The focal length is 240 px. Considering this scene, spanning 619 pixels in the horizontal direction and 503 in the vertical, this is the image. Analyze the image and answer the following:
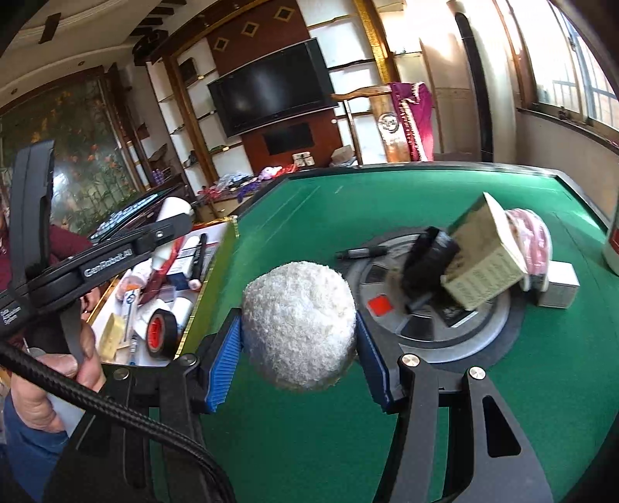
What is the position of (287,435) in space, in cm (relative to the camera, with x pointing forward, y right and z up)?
(14.9, -0.7, -14.1)

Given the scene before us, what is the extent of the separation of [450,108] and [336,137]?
1.070 m

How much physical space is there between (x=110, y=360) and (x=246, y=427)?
21.4 cm

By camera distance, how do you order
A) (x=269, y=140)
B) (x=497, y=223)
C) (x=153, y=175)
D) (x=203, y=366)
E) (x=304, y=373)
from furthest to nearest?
(x=153, y=175), (x=269, y=140), (x=497, y=223), (x=304, y=373), (x=203, y=366)

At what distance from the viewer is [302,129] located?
2.007 m

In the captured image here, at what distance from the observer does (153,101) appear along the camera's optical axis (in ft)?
7.258

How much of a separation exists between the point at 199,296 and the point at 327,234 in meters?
0.215

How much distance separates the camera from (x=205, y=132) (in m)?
2.347

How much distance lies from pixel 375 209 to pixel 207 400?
1.305ft

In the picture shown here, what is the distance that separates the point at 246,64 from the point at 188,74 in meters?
0.850

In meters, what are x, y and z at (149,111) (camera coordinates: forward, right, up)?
(2.332, -1.975, 1.932)

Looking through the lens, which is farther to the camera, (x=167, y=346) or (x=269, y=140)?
(x=269, y=140)

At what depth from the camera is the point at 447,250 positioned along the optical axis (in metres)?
0.190

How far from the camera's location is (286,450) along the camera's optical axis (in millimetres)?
137

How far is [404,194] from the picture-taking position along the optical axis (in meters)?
0.417

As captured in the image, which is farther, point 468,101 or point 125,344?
point 468,101

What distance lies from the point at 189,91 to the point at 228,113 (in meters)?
0.694

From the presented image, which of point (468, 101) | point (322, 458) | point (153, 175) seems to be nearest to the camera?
point (322, 458)

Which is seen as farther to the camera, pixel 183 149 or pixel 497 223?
pixel 183 149

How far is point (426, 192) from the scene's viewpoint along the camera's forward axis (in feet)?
1.324

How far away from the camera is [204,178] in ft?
8.750

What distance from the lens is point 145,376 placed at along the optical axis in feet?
0.223

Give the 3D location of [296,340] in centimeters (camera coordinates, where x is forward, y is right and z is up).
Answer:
(9.8, 0.0, -3.6)
